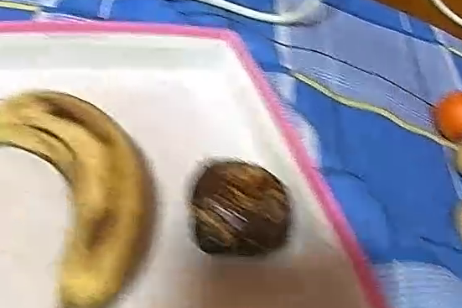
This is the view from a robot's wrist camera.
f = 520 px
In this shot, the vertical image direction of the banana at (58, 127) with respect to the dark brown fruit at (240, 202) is up.
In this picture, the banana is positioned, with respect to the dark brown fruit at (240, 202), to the left.
